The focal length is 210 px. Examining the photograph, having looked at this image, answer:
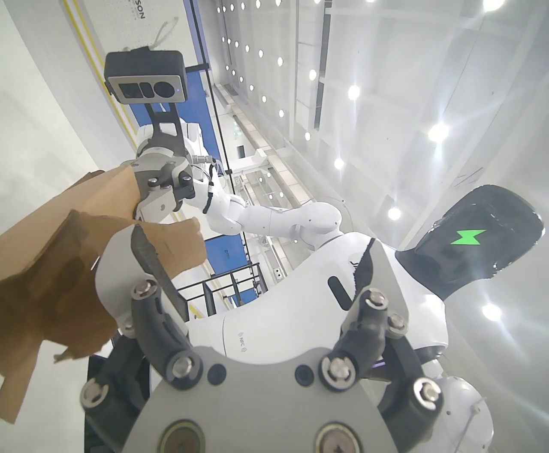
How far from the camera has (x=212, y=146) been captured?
302.0 centimetres

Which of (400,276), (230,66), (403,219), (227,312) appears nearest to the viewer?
(400,276)

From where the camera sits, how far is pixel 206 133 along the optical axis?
2856 mm

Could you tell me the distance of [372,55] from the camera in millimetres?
3490

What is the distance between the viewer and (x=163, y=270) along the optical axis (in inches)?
3.92

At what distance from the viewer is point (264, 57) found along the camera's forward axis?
18.438 ft

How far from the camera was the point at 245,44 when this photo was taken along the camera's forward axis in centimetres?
593.0

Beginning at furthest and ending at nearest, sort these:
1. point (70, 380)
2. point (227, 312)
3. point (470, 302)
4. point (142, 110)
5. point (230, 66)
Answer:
point (230, 66)
point (470, 302)
point (142, 110)
point (227, 312)
point (70, 380)

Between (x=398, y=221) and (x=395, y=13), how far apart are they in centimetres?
370.5

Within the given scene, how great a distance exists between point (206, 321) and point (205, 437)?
0.498 meters

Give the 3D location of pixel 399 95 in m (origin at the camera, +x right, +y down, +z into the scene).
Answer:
(2.418, -2.375, 3.435)

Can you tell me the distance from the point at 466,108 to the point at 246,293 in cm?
465.4

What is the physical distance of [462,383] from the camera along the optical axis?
1.027ft

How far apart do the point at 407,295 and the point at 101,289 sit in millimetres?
440

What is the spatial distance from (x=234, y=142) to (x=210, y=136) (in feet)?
12.525

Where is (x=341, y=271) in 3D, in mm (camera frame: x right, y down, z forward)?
(155, 81, 401)

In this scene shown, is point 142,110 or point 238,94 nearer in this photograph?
point 142,110

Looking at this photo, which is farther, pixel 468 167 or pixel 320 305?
pixel 468 167

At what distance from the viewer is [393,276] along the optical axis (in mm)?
93

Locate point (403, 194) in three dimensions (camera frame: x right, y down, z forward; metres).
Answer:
(2.941, -0.733, 4.173)

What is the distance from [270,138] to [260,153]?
71.2cm

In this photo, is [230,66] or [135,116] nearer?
[135,116]

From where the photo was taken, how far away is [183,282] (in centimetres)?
290.5
